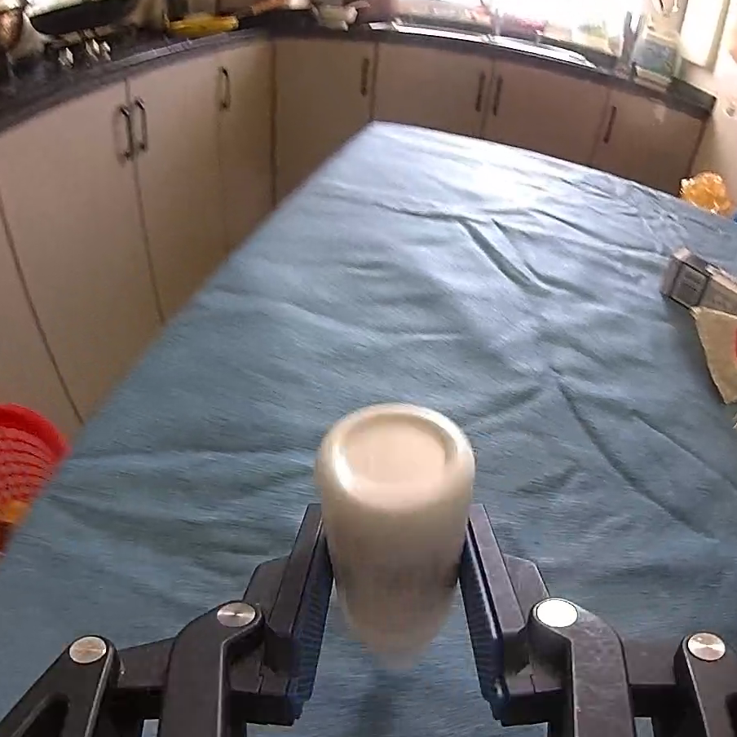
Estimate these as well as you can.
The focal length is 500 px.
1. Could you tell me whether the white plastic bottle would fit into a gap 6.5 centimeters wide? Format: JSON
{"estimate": true}
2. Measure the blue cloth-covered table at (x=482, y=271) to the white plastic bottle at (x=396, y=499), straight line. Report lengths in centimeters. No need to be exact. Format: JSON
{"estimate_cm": 29}
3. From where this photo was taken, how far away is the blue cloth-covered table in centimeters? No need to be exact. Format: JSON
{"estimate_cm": 35}
